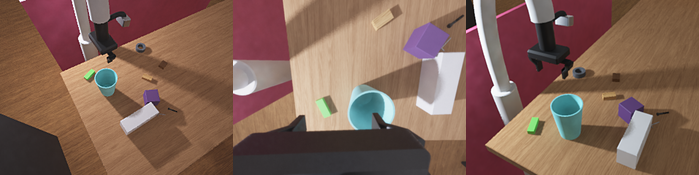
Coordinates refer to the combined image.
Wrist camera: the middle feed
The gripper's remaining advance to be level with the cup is 6.2 inches.
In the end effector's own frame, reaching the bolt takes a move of 10.8 inches right, 6.3 inches up and 6.8 inches forward.
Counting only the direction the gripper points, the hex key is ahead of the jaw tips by 7.0 inches.
